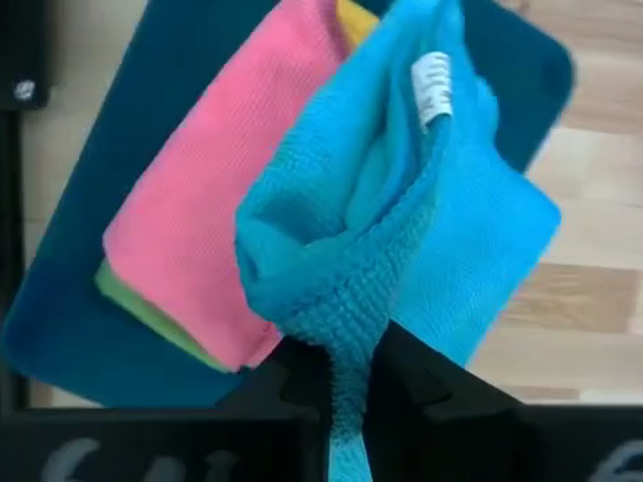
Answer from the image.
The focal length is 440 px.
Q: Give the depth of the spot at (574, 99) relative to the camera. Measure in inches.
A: 11.0 inches
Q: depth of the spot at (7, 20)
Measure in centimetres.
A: 21.2 centimetres
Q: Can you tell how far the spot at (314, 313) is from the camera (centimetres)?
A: 8.4 centimetres
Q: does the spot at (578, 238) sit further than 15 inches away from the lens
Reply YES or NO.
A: NO
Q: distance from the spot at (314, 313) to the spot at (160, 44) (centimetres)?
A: 20.2 centimetres
